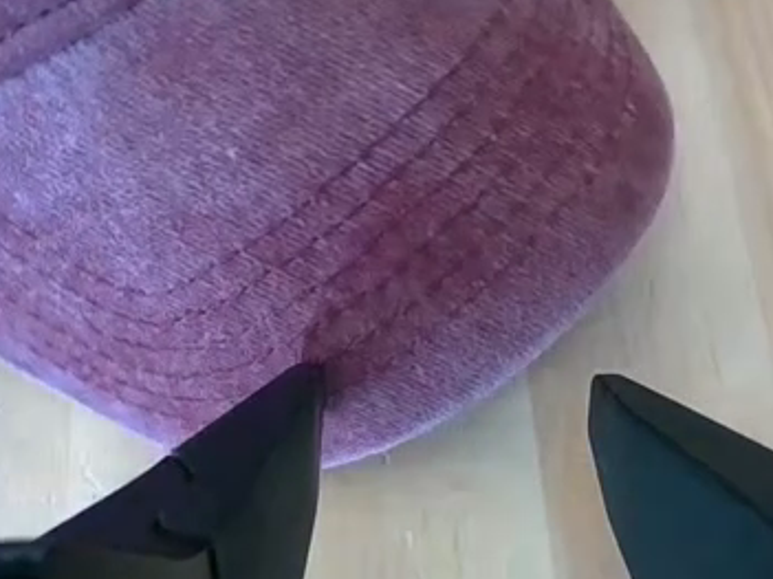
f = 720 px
sideways and up-down TCP shift to the brim at 415,293: Left by 7 mm, up by 13 mm.
the brim at 415,293 along-axis offset from the jaw tips: 12 mm.
